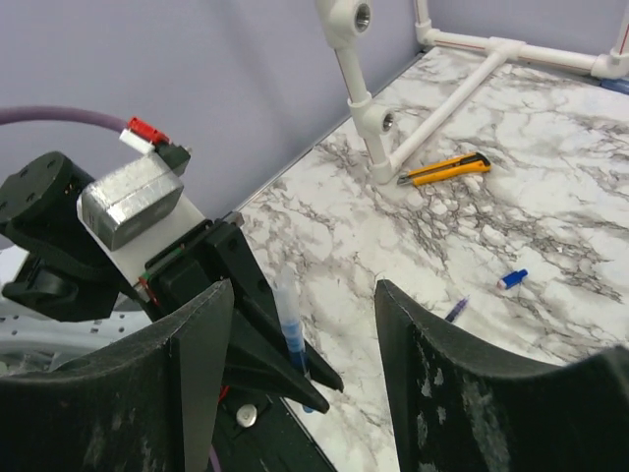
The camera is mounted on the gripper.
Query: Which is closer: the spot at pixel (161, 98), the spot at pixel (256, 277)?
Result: It looks like the spot at pixel (256, 277) is nearer.
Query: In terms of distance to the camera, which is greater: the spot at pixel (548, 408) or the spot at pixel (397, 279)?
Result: That would be the spot at pixel (397, 279).
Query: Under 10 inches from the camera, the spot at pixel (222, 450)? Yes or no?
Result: No.
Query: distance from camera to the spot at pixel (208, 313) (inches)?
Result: About 4.6 inches.
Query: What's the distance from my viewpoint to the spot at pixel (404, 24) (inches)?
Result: The camera is 32.5 inches from the spot at pixel (404, 24).
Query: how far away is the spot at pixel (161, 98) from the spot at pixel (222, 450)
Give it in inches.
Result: ~20.3 inches
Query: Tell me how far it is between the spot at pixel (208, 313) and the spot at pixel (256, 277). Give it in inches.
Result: Looks like 4.8 inches.
